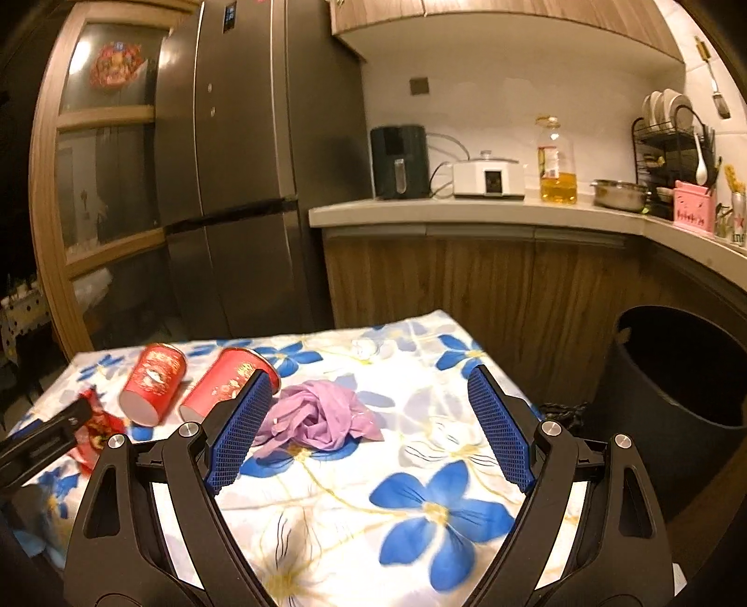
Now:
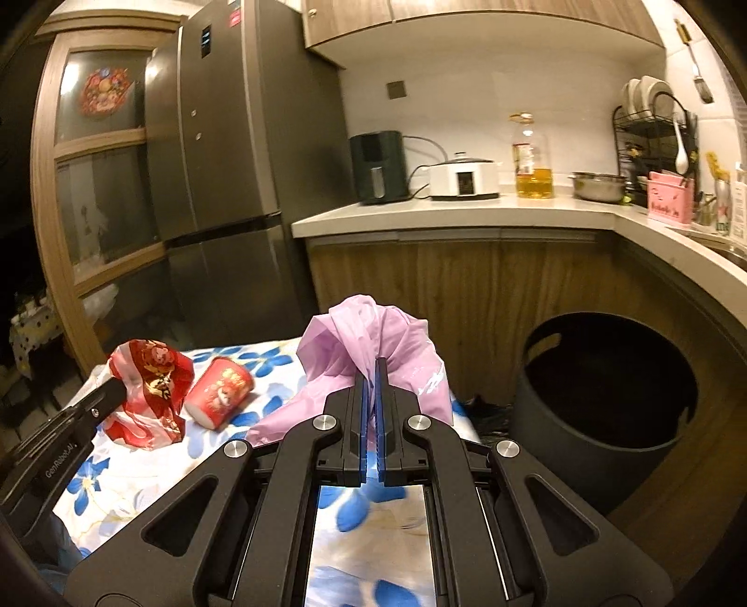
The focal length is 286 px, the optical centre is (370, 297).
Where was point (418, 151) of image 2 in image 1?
[438, 150]
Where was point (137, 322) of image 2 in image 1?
[130, 314]
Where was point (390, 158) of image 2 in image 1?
[412, 153]
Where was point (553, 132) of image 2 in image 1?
[576, 139]
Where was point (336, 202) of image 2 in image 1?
[351, 195]
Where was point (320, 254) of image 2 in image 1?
[338, 246]
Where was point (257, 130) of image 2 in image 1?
[279, 108]
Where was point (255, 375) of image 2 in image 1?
[278, 373]
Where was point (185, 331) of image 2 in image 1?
[180, 326]
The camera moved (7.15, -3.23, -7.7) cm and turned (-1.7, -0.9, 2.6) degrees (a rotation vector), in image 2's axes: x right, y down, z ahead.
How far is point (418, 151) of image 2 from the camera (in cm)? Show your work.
Match in image 1: (438, 150)
Lens distortion: too large to triangulate
Estimated depth ~ 115.9 cm
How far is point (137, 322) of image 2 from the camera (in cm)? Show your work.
Match in image 1: (130, 314)
Lens distortion: too large to triangulate
Estimated depth ~ 101.0 cm
